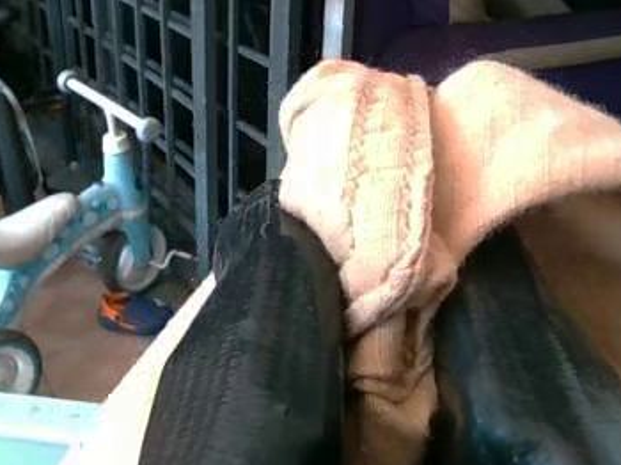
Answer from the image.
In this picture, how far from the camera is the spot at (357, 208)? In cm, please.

6.9 cm.

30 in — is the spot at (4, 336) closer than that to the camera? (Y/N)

N.

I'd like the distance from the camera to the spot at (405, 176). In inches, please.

2.7 in.

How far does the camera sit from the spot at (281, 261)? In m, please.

0.068 m.

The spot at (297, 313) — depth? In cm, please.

6.3 cm.

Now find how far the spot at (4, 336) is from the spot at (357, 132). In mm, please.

1176 mm.

